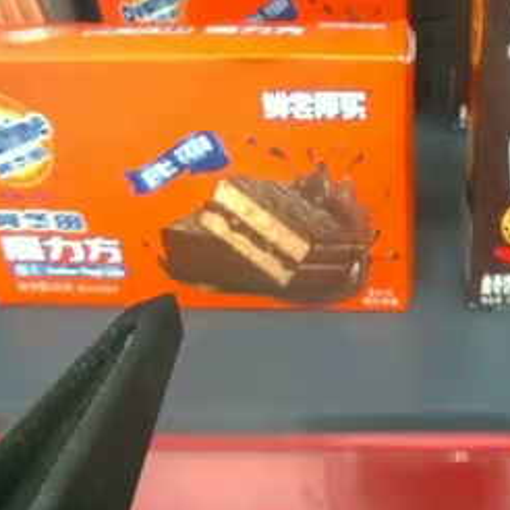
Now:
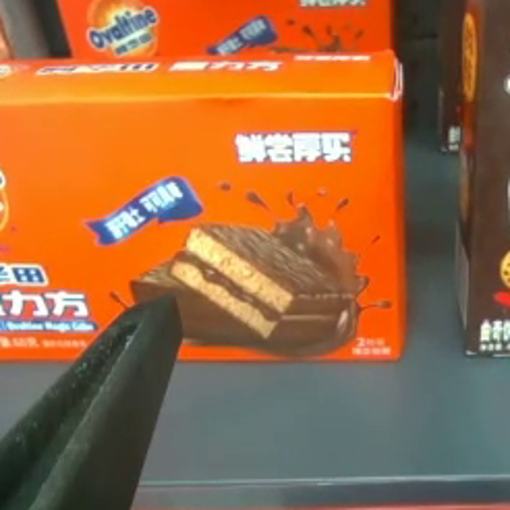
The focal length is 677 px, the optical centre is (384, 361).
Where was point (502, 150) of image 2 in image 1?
[504, 112]
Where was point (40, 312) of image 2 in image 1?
[77, 257]
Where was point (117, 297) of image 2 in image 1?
[148, 244]
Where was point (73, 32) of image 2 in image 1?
[106, 6]
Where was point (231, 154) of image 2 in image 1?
[257, 110]
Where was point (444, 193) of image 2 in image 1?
[454, 166]
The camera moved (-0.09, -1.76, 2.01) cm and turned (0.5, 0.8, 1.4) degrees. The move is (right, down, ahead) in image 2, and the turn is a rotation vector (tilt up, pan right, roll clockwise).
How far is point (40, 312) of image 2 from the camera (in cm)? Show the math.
Match in image 1: (77, 257)
Lens distortion: small
Corrected for the turn = (77, 257) rotated by (-0.5, -0.8, -1.4) degrees = (64, 270)
Disparity in y = 270 - 312 = -42 px
Pixels from centre = 270 - 361 = -91 px
Depth = (focal length * move down - pixels from centre * move ahead) / disparity = (677 * (-1.76) - (-91) * 2.01) / (-42) = (-1191.52 - (-182.91)) / (-42) = -1008.61 / (-42) = 24.0 cm
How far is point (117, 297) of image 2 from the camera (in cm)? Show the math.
Match in image 1: (148, 244)
Lens distortion: small
Corrected for the turn = (148, 244) rotated by (-0.5, -0.8, -1.4) degrees = (135, 255)
Disparity in y = 255 - 297 = -42 px
Pixels from centre = 255 - 361 = -106 px
Depth = (focal length * move down - pixels from centre * move ahead) / disparity = (677 * (-1.76) - (-106) * 2.01) / (-42) = (-1191.52 - (-213.06)) / (-42) = -978.46 / (-42) = 23.3 cm
